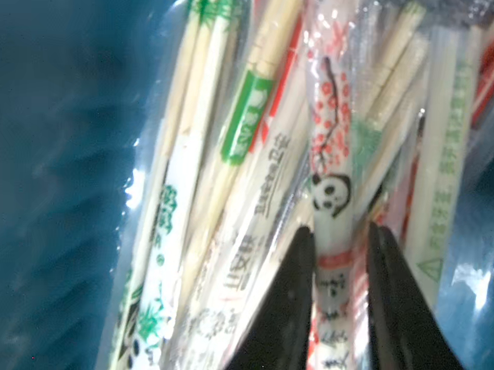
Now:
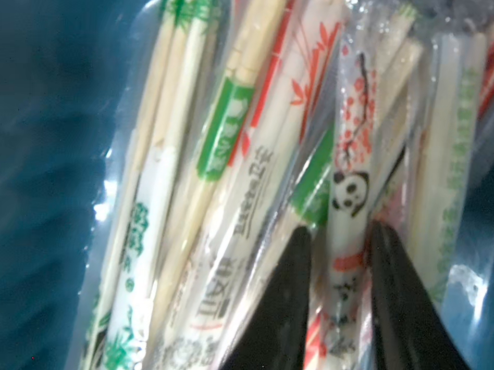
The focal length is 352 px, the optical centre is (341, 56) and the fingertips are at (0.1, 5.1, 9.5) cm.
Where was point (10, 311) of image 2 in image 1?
[52, 283]
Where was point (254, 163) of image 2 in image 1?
[273, 149]
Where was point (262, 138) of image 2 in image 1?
[280, 126]
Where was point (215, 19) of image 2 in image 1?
[236, 17]
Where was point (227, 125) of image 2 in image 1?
[248, 114]
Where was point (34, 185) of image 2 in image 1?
[72, 169]
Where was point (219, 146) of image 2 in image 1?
[241, 133]
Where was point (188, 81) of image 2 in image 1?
[213, 74]
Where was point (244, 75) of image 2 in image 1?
[264, 68]
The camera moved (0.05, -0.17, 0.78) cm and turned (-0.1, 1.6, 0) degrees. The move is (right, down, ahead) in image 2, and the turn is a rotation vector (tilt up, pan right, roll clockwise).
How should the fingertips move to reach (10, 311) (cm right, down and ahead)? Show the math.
In image 1: (52, 283)
Lens distortion: small
Without the rotation = (52, 283) rotated by (0.1, -1.6, 0) degrees = (35, 288)
Shift in x = 35 - 10 = 25 px
Pixels from centre = 35 - 341 = -306 px
Depth = (focal length * move right - pixels from centre * move ahead) / shift = (352 * 0.05 - (-306) * 0.78) / 25 = (17.6 - (-238.68)) / 25 = 256.28 / 25 = 10.3 cm
Right of the camera ≈ -9.7 cm
Down from the camera ≈ 7.0 cm
Offset = (right, down, depth) - fingertips = (-9.7, 7.0, 10.3) - (0.1, 5.1, 9.5) = (-9.8, 1.9, 0.8) cm
Would the fingertips close on that exact spot? no
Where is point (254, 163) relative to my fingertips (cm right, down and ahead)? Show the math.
In image 1: (273, 149)
Lens distortion: small
Without the rotation = (273, 149) rotated by (0.1, -1.6, 0) degrees = (263, 149)
Shift in y = 149 - 163 = -14 px
Pixels from centre = 149 - 56 = 93 px
Depth = (focal length * move down - pixels from centre * move ahead) / shift = (352 * (-0.17) - 93 * 0.78) / (-14) = (-59.84 - 72.54) / (-14) = -132.38 / (-14) = 9.5 cm
Right of the camera ≈ -2.3 cm
Down from the camera ≈ 2.7 cm
Offset = (right, down, depth) - fingertips = (-2.3, 2.7, 9.5) - (0.1, 5.1, 9.5) = (-2.4, -2.4, 0.0) cm
Would the fingertips close on that exact spot? no
